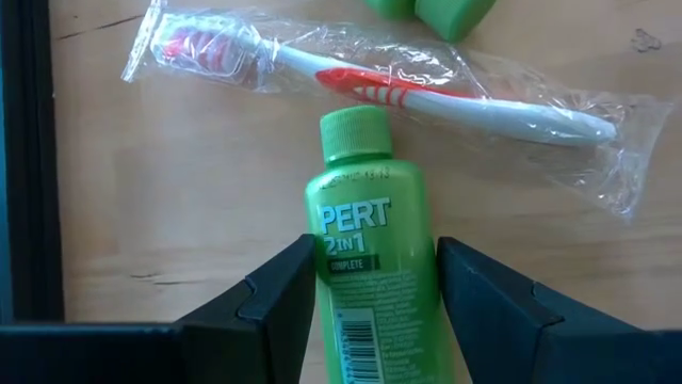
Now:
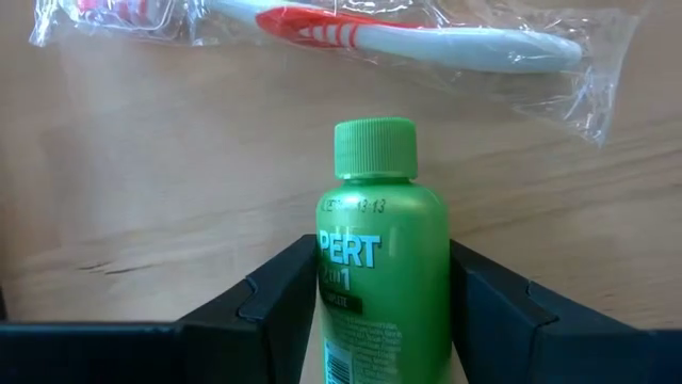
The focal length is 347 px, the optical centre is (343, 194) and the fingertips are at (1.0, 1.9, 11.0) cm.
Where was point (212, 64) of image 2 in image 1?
[271, 110]
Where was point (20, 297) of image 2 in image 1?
[78, 296]
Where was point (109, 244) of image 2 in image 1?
[161, 257]
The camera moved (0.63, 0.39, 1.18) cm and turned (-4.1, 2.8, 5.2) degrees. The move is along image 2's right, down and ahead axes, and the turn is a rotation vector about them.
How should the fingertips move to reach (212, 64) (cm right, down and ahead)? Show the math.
In image 1: (271, 110)
Lens distortion: small
Corrected for the turn = (271, 110) rotated by (4.1, -2.8, -5.2) degrees = (243, 90)
Disparity in x = 243 − 212 = 31 px
Pixels from centre = 243 − 343 = -100 px
Depth = (focal length × move right − pixels from centre × move ahead) / disparity = (347 × 0.63 − (-100) × 1.18) / 31 = (218.61 − (-118)) / 31 = 336.61 / 31 = 10.9 cm
Right of the camera = (x − centre x) × depth / focal length = (212 − 343) × 10.9 / 347 = -4.1 cm
Down from the camera = (y − centre y) × depth / focal length = (64 − 194) × 10.9 / 347 = -4.1 cm
Offset = (right, down, depth) − fingertips = (-4.1, -4.1, 10.9) − (1.0, 1.9, 11.0) = (-5.1, -6.0, -0.1) cm
Is that point where the fingertips would close? no
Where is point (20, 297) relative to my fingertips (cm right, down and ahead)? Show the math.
In image 1: (78, 296)
Lens distortion: small
Corrected for the turn = (78, 296) rotated by (4.1, -2.8, -5.2) degrees = (66, 298)
Disparity in x = 66 − 20 = 46 px
Pixels from centre = 66 − 343 = -277 px
Depth = (focal length × move right − pixels from centre × move ahead) / disparity = (347 × 0.63 − (-277) × 1.18) / 46 = (218.61 − (-326.86)) / 46 = 545.47 / 46 = 11.9 cm
Right of the camera = (x − centre x) × depth / focal length = (20 − 343) × 11.9 / 347 = -11.1 cm
Down from the camera = (y − centre y) × depth / focal length = (297 − 194) × 11.9 / 347 = 3.5 cm
Offset = (right, down, depth) − fingertips = (-11.1, 3.5, 11.9) − (1.0, 1.9, 11.0) = (-12.1, 1.6, 0.9) cm
Is that point where the fingertips would close? no
